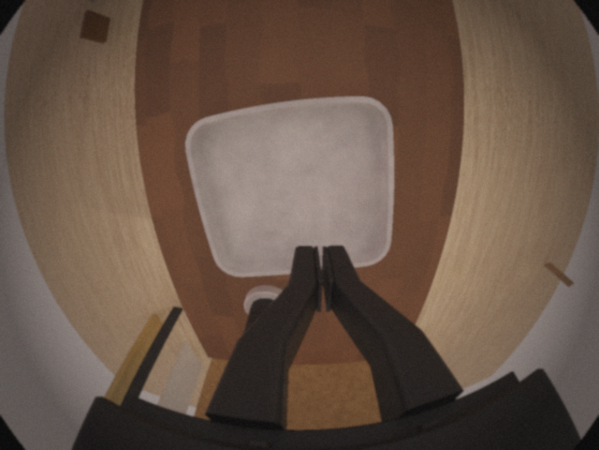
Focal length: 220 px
Question: What's the depth to the tray at [294, 182] in meters?
Answer: 0.309 meters

Question: What depth does the camera see point [355, 159] at in meters?
Answer: 0.295 meters

Question: If you measured from the camera, would point [385, 94] or point [337, 382] be closer?
Answer: point [385, 94]

